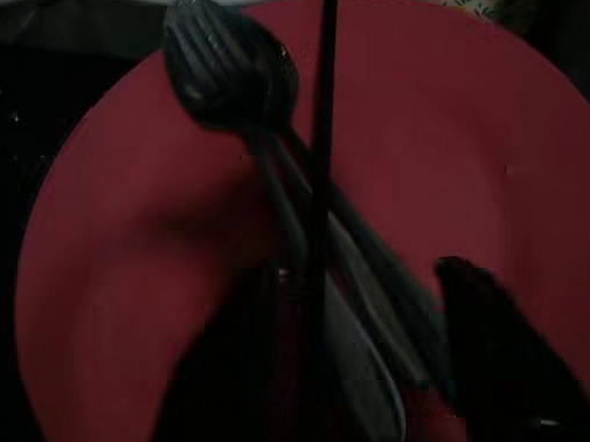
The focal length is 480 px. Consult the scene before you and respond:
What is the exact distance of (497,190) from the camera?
162mm

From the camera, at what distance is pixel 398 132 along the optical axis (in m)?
0.181

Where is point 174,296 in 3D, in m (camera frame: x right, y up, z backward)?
(-0.041, -0.026, -0.168)

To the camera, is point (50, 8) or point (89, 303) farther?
point (50, 8)

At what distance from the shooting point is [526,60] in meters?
0.163

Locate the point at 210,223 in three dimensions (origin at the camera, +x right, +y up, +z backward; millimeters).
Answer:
(-31, -1, -181)

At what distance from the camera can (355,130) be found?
0.605 ft

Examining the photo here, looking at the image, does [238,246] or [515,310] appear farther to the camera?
[238,246]

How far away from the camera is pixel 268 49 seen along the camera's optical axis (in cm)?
18.9

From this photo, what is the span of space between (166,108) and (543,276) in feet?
0.504

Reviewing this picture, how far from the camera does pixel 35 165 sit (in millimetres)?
224

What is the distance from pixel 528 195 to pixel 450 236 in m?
0.029

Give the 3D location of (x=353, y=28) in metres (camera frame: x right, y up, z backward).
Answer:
(0.024, 0.079, -0.192)

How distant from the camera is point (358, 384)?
0.124 meters

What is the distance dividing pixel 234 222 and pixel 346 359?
0.072m

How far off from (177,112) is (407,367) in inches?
5.34

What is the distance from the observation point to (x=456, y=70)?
177 millimetres

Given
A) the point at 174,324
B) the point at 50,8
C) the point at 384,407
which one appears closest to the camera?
the point at 384,407

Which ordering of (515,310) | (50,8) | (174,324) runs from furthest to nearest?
(50,8) → (174,324) → (515,310)

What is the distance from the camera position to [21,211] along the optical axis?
0.696ft

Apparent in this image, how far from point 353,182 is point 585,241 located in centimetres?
7.7
